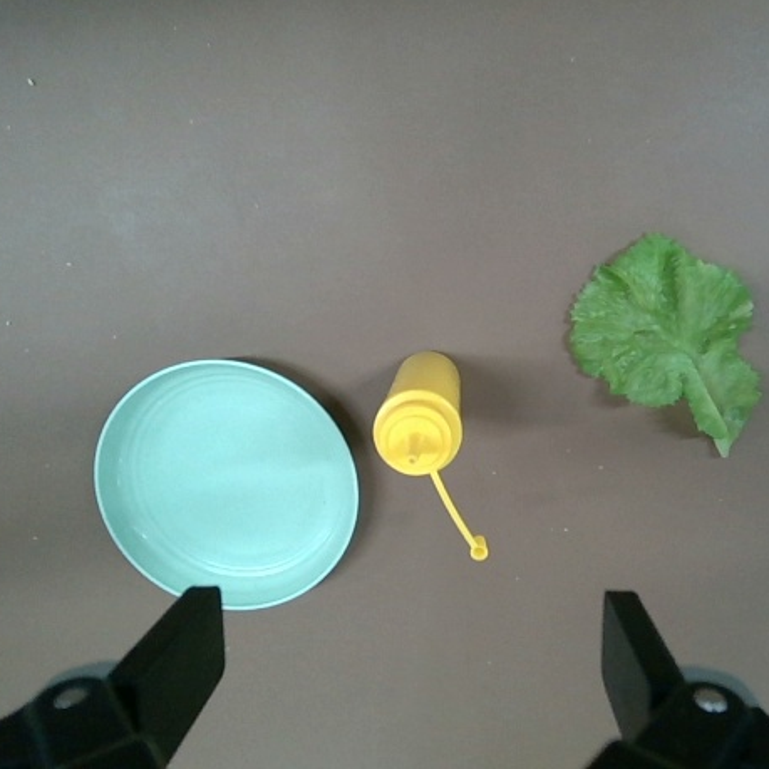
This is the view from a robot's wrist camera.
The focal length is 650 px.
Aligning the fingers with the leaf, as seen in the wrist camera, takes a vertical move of 6.2 centimeters up.
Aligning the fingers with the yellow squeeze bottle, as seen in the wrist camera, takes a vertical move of 1.5 centimeters up.
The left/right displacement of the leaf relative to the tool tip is 15.4 centimeters to the right.
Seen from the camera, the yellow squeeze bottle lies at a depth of 33.4 centimeters.
